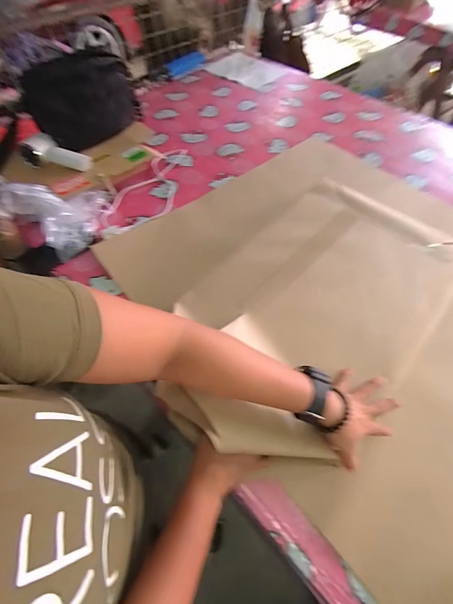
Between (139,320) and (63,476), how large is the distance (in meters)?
0.132

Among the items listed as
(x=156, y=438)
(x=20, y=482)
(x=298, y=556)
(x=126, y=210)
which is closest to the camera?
(x=20, y=482)

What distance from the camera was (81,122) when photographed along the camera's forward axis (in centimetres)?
75.6

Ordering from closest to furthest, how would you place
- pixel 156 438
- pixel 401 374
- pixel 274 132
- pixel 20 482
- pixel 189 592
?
1. pixel 20 482
2. pixel 189 592
3. pixel 401 374
4. pixel 274 132
5. pixel 156 438

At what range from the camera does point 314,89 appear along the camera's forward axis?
1.148 meters

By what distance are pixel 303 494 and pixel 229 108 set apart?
116.1cm

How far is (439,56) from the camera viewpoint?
163.4 cm

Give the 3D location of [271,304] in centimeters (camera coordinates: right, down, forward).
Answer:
(8.4, 0.4, 55.7)

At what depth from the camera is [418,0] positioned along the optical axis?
62.97 inches

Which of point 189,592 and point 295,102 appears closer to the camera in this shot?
point 189,592

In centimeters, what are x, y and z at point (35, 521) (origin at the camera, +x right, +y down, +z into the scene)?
(-12.6, 14.4, 19.4)

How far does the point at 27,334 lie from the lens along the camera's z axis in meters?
0.198

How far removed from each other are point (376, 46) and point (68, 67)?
77.72 inches

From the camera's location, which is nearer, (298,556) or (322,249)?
(298,556)

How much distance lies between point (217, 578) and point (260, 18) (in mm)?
2409

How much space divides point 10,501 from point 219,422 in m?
0.224

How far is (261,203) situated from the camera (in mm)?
731

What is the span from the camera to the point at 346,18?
1.646 metres

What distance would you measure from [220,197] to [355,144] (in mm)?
485

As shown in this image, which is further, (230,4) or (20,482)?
(230,4)

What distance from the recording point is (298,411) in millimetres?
354

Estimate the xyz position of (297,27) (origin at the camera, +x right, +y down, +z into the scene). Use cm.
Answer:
(38.4, -149.4, 160.8)

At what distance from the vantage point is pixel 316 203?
2.306ft
